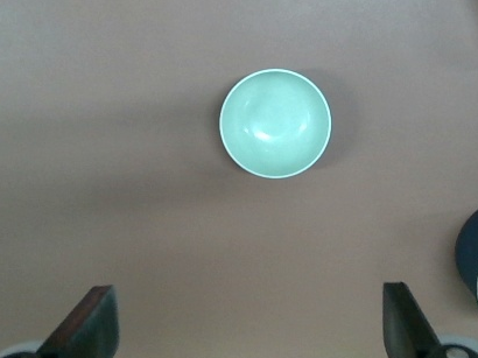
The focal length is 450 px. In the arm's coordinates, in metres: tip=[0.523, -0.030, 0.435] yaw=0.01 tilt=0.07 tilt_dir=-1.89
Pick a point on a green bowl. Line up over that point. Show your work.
Green bowl: pixel (274, 120)
Going straight down, the gripper lands at: (277, 110)
Gap right in the image ≈ -0.004 m
Gap up in the image ≈ -0.013 m
Image right, in the arm's axes = (cos(yaw), sin(yaw)) = (cos(0.01), sin(0.01)) = (1.000, 0.010)
Image up, in the arm's axes = (-sin(yaw), cos(yaw)) = (-0.010, 1.000)
Move = gap right × image right + gap up × image up = -0.004 × (1.000, 0.010) + (-0.013) × (-0.010, 1.000) = (-0.004, -0.013) m
Goal = tip + move = (0.523, -0.030) + (-0.004, -0.013) = (0.519, -0.043) m
Length of the move = √((-0.004)² + (-0.013)²) = 0.014 m
Lined up before moving (within 0.02 m)? 0.014 < 0.02, so yes
